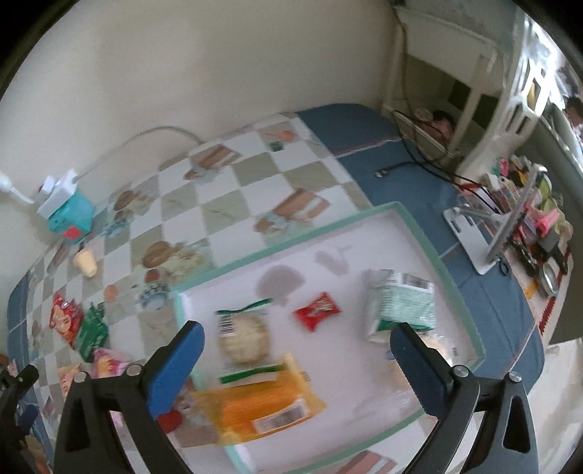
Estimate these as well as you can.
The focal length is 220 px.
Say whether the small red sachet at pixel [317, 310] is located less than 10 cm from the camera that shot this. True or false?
False.
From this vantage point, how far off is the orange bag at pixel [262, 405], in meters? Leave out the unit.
0.152
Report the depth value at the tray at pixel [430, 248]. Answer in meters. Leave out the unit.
0.233
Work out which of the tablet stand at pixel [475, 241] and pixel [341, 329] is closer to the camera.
pixel [341, 329]
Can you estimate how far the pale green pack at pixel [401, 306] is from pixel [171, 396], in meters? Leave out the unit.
0.190
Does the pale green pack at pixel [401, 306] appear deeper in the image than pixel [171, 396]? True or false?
True.
